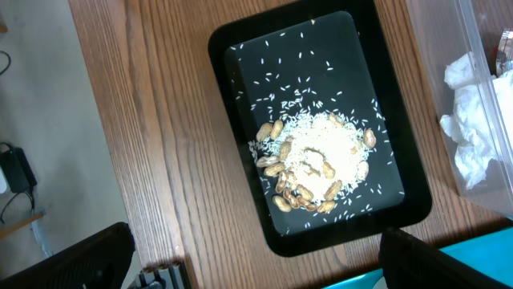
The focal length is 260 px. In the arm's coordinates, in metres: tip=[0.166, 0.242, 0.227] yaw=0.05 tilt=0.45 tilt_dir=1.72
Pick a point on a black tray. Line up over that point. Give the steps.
Black tray: at (355, 52)
Where the gripper would land: (265, 170)
Gap right in the picture ≈ 0.108 m
Gap up in the picture ≈ 0.145 m
Picture right, in the arm's axes = (cos(yaw), sin(yaw)) = (cos(0.05), sin(0.05)) = (0.999, 0.050)
Picture up, in the arm's axes = (-sin(yaw), cos(yaw)) = (-0.050, 0.999)
Move = gap right × picture right + gap up × picture up = 0.108 × (0.999, 0.050) + 0.145 × (-0.050, 0.999) = (0.101, 0.150) m
New position = tip + move = (0.166, 0.242) + (0.101, 0.150) = (0.267, 0.392) m
Distance to move = √(0.101² + 0.150²) = 0.181 m
Already lined up (within 0.02 m)? 0.181 ≥ 0.02, so no
